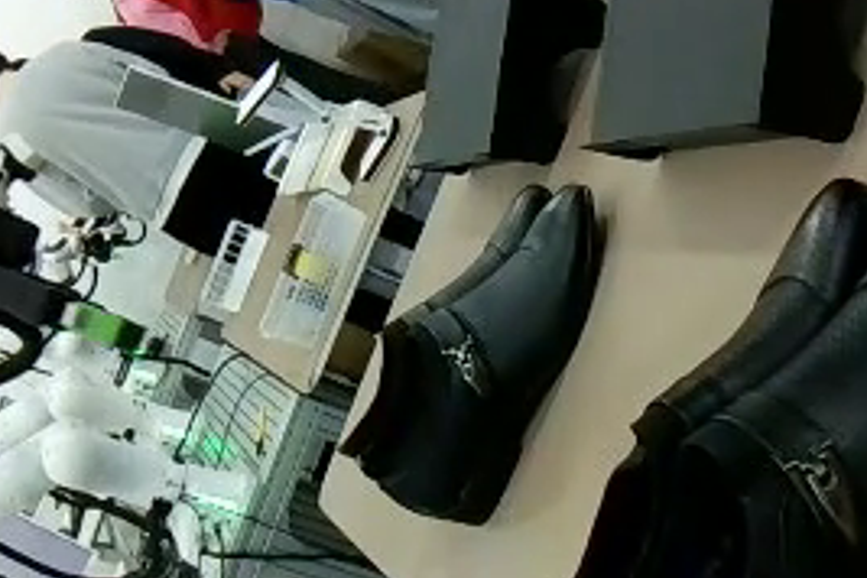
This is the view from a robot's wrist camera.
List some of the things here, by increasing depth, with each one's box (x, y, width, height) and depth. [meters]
- black leather shoe: [377, 185, 227, 338], 0.849 m
- black leather shoe: [338, 185, 214, 296], 0.899 m

